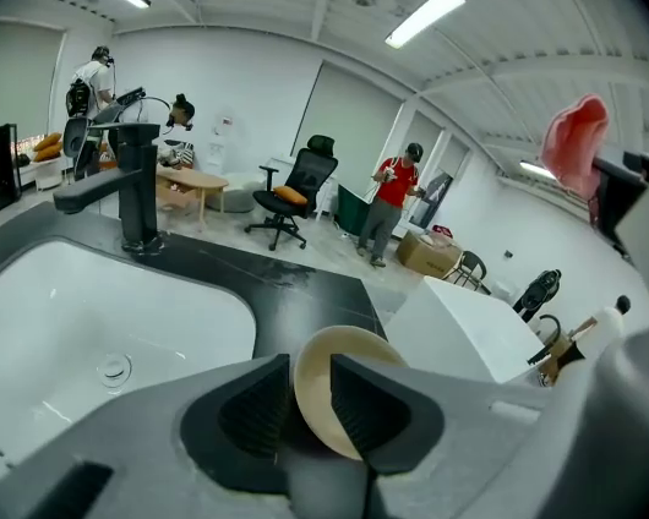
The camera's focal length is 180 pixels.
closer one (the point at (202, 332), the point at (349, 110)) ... The point at (202, 332).
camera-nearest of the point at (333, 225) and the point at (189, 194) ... The point at (189, 194).
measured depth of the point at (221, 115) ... 2.05m.
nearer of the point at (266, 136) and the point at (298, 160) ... The point at (298, 160).
